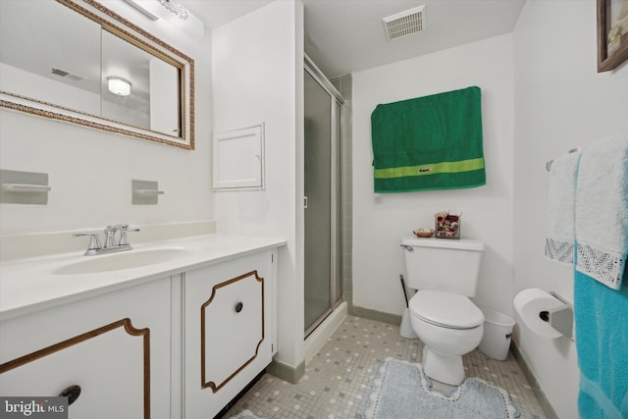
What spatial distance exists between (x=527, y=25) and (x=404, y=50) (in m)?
0.71

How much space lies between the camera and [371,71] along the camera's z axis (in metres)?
2.05

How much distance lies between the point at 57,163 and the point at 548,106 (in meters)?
2.18

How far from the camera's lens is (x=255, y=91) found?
1.43 meters

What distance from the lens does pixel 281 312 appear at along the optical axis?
53.2 inches

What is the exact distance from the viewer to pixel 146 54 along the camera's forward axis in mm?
1297

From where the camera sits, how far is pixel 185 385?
86cm

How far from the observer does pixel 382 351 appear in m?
1.60

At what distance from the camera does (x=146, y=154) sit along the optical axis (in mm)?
1276

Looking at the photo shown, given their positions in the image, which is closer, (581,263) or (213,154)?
(581,263)

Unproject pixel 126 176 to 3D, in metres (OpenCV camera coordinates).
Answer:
(-0.93, -0.17, 1.20)

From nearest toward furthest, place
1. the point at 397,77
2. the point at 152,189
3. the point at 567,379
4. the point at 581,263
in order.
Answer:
the point at 581,263
the point at 567,379
the point at 152,189
the point at 397,77

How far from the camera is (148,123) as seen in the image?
50.6 inches

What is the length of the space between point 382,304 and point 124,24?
2424 mm

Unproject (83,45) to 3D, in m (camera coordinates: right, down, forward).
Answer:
(-1.02, -0.72, 1.07)

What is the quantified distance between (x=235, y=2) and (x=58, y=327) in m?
1.67

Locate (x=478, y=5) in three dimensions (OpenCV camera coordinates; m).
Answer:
(0.95, -1.18, 1.40)

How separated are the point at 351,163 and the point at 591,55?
1.45 metres

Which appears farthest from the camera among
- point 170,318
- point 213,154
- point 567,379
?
point 213,154

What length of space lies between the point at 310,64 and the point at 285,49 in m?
0.29

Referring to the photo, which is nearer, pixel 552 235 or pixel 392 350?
pixel 552 235

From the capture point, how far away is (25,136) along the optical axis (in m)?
0.92

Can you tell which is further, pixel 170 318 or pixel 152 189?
pixel 152 189
